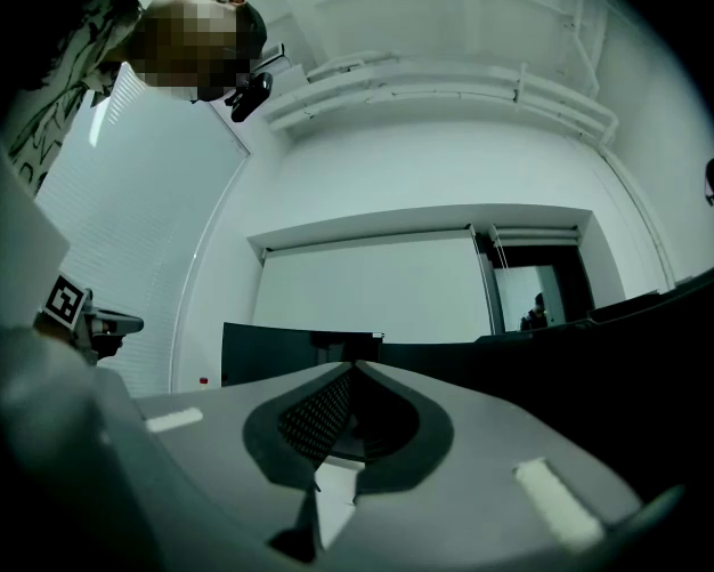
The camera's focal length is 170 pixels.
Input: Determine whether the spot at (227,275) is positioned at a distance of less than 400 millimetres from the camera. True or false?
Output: false
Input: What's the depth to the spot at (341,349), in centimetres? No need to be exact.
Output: 43 centimetres
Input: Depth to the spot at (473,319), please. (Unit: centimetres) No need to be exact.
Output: 66 centimetres
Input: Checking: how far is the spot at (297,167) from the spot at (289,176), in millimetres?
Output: 108 millimetres
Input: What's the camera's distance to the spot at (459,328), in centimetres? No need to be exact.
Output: 66 centimetres
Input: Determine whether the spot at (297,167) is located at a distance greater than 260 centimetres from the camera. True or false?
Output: false
